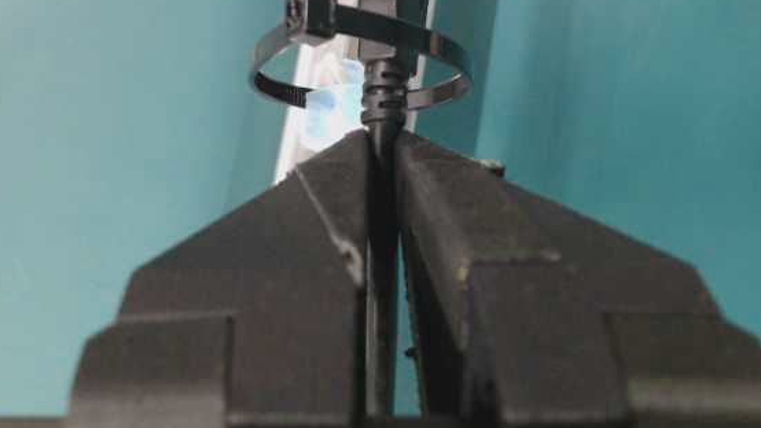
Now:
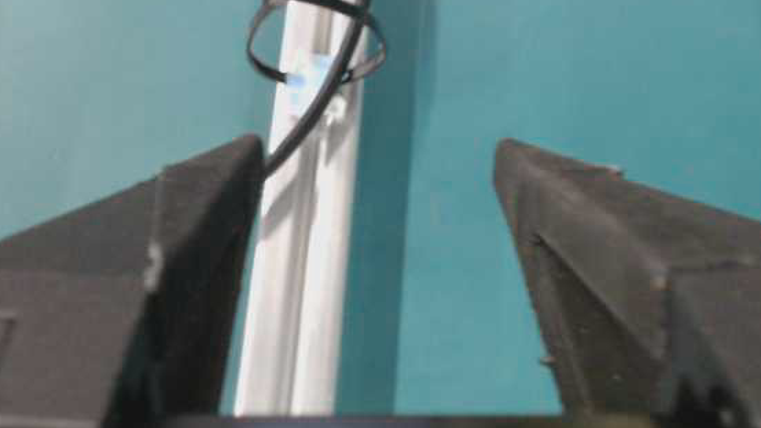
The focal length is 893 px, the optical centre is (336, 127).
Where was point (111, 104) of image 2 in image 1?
[47, 87]
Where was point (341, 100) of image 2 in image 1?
hidden
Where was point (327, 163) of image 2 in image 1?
hidden
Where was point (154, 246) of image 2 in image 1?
on the gripper
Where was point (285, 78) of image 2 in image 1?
[302, 99]
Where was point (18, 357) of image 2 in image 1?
on the gripper
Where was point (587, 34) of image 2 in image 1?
[728, 39]
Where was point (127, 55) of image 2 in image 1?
[73, 13]
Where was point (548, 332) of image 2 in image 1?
on the gripper
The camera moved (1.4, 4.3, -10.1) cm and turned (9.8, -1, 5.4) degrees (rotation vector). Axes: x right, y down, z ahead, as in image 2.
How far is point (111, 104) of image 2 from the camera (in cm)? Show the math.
Same point in image 1: (47, 87)
Lens distortion: small
With the camera's turn undone = (47, 87) rotated by (-9.8, 1, -5.4) degrees = (66, 267)
Parallax in y = 267 - 104 = 163 px
Pixels from centre = 267 - 127 = 140 px
Depth = (focal length * move down - pixels from centre * move ahead) / parallax = (893 * 4.3 - 140 * (-10.1)) / 163 = (3839.9 - (-1414)) / 163 = 5253.9 / 163 = 32.2 cm
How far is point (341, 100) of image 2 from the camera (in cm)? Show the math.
Same point in image 1: hidden, so can't triangulate
Depth ≈ 29.4 cm
